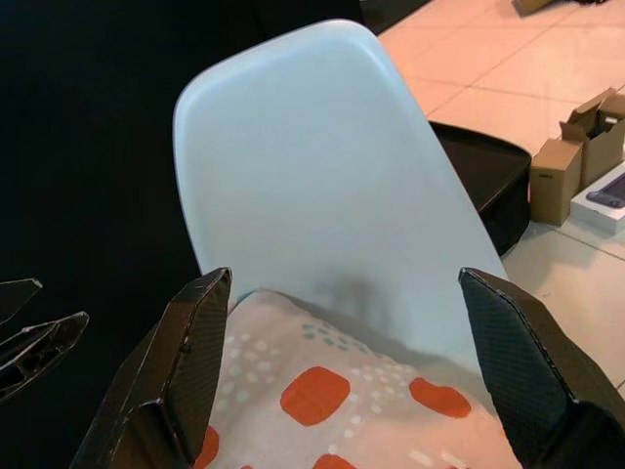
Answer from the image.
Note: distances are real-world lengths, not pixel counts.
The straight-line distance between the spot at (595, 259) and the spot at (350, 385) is 739mm.
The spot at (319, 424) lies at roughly 333mm from the camera.
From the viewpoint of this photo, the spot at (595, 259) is 832mm away.
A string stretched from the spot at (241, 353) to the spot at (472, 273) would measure 343mm.
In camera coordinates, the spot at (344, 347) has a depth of 404mm.
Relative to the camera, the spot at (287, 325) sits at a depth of 429mm.
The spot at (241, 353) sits 411mm from the camera.
